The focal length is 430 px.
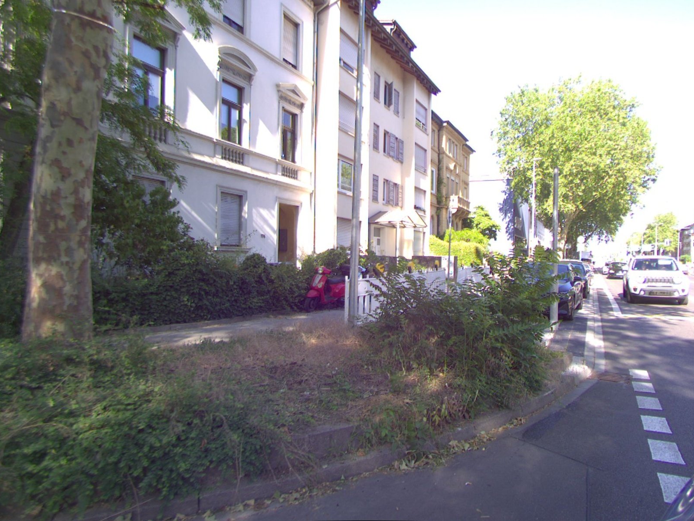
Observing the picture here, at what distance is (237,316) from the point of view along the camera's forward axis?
9.56 metres

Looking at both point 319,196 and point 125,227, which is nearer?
point 125,227

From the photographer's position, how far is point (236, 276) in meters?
9.29

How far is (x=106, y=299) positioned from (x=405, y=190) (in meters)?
22.3

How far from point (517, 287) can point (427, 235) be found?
24.9 meters

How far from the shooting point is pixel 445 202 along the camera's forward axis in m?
34.8

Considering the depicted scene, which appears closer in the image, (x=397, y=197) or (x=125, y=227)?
(x=125, y=227)

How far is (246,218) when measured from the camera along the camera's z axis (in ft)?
51.9

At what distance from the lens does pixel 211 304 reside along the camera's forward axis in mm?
8902

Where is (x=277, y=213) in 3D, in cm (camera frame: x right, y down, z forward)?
(-316, -207, 1995)

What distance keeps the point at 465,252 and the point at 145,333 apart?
23.8m

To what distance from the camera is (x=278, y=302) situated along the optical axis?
10.7 metres

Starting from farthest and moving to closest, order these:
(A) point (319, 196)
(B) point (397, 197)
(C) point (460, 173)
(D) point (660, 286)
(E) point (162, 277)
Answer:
1. (C) point (460, 173)
2. (B) point (397, 197)
3. (A) point (319, 196)
4. (D) point (660, 286)
5. (E) point (162, 277)

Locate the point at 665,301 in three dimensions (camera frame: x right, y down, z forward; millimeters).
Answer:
(11375, 1393, 14870)

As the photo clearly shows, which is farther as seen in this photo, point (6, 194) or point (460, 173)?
point (460, 173)

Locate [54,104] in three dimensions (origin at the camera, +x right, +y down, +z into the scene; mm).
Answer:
(-2228, -1145, 3392)

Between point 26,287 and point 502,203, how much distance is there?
213 feet

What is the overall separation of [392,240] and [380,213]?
273 centimetres

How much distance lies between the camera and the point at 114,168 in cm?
1015

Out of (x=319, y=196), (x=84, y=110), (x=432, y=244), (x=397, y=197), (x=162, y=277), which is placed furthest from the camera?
(x=432, y=244)

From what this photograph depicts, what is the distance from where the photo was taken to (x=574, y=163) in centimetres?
4161

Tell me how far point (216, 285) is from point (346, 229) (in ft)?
39.6

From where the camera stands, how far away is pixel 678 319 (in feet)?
33.9
